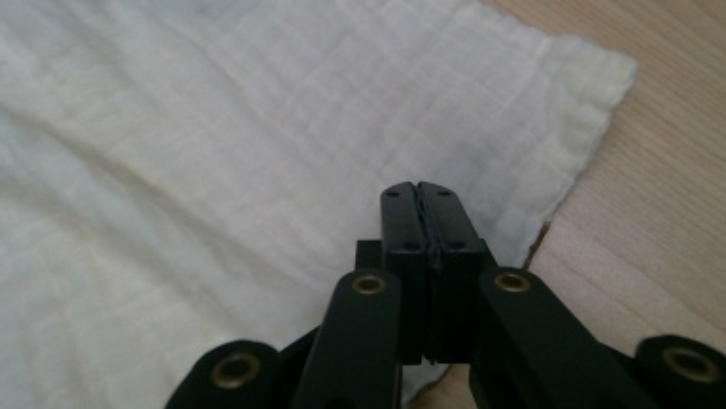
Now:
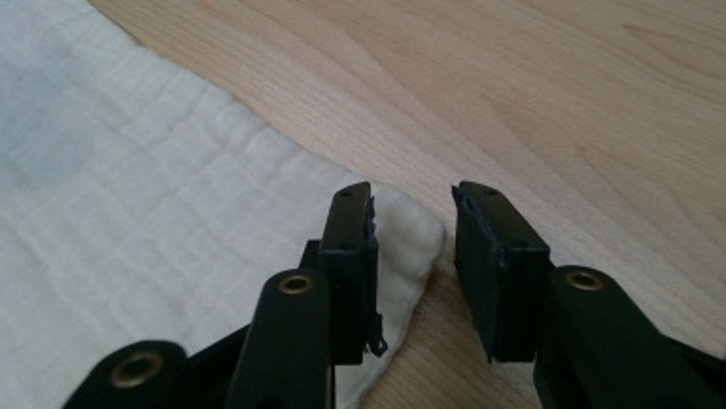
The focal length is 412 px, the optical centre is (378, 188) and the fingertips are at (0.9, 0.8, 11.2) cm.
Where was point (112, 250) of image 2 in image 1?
[304, 80]
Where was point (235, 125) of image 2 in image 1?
out of view
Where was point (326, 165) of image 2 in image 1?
[499, 15]
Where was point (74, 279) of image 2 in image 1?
[271, 99]
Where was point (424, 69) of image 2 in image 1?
out of view
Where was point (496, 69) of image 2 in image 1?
out of view
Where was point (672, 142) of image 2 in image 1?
out of view
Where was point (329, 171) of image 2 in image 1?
[504, 20]
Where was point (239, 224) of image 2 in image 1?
[421, 61]
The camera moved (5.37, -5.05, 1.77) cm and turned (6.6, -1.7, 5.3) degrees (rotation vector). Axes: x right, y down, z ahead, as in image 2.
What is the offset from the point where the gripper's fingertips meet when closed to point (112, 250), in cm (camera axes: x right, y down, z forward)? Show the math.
Match in image 1: (304, 80)
Lens distortion: small
Corrected for the turn = (304, 80) rotated by (-6.6, 1.7, -5.3) degrees = (311, 136)
Shift in x = 311 − 112 = 199 px
Pixels from centre = 311 − 378 = -67 px
Depth = (focal length × move right − pixels from centre × move ahead) ÷ shift = (412 × 5.37 − (-67) × 1.77) ÷ 199 = (2212.44 − (-118.59)) ÷ 199 = 2331.03 ÷ 199 = 11.7 cm
Right of the camera = (x − centre x) × depth ÷ focal length = (112 − 378) × 11.7 ÷ 412 = -7.6 cm
Down from the camera = (y − centre y) × depth ÷ focal length = (250 − 188) × 11.7 ÷ 412 = 1.8 cm
From the fingertips = (right, down, depth) − fingertips = (-7.6, 1.8, 11.7) − (0.9, 0.8, 11.2) = (-8.5, 1.0, 0.5) cm
Between the fingers? no
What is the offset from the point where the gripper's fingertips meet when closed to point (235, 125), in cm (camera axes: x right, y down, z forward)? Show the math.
Match in image 1: out of view, so can't triangulate
Depth by eye ≈ 14.3 cm
Right of the camera = (x − centre x) × depth ÷ focal length = (235 − 378) × 14.3 ÷ 412 = -5.0 cm
Down from the camera = (y − centre y) × depth ÷ focal length = (125 − 188) × 14.3 ÷ 412 = -2.2 cm
From the fingertips = (right, down, depth) − fingertips = (-5.0, -2.2, 14.3) − (0.9, 0.8, 11.2) = (-5.9, -3.0, 3.1) cm
Between the fingers? no
